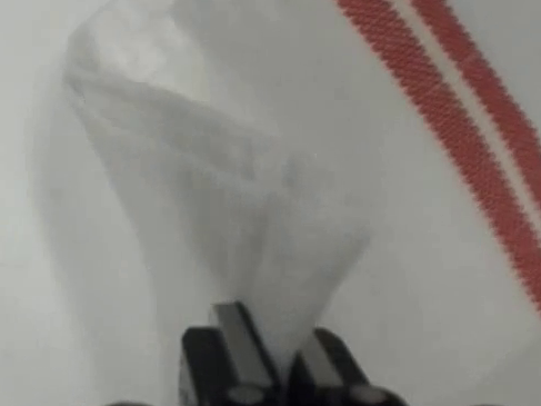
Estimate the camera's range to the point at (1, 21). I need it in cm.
Around 28.0 cm.
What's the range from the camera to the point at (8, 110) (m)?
Around 0.283 m.
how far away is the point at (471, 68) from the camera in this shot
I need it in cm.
Around 26.9 cm.
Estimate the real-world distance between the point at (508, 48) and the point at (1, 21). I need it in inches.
Around 6.5 in.
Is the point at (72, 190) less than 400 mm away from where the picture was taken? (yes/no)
Yes.
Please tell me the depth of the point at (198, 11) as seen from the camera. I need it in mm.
Around 268 mm.
